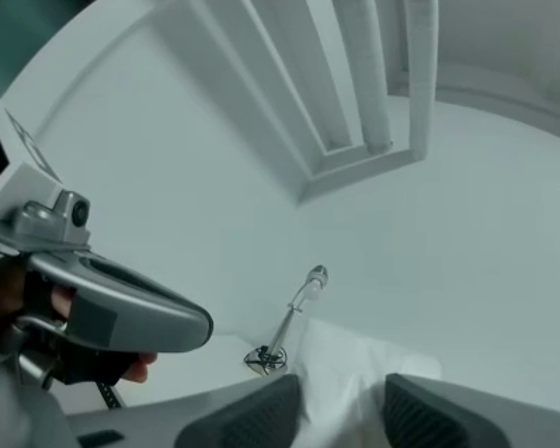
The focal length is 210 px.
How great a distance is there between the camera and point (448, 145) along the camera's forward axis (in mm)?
837

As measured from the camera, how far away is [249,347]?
2.620 feet

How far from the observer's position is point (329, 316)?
760 millimetres

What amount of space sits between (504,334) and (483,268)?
0.853ft

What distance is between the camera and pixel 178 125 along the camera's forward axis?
632mm

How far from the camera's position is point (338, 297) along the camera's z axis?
776 mm

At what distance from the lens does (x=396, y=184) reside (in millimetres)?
876

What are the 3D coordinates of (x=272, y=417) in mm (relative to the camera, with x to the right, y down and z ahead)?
(-8, 86, 73)

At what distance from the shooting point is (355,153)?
107.2 centimetres

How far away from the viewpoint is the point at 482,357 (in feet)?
1.327

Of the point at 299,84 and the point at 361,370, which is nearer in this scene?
the point at 361,370

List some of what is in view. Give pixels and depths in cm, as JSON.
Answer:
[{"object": "tissue", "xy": [345, 348], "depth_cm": 10.7}]

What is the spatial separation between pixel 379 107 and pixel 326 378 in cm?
99.9

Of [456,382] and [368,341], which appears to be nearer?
[368,341]

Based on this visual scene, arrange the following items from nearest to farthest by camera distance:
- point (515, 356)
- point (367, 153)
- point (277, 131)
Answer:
point (515, 356), point (277, 131), point (367, 153)

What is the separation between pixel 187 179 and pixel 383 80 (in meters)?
0.791

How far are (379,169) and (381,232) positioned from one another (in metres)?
0.344

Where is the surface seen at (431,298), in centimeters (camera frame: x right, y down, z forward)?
(53.5, 25.2, 59.3)
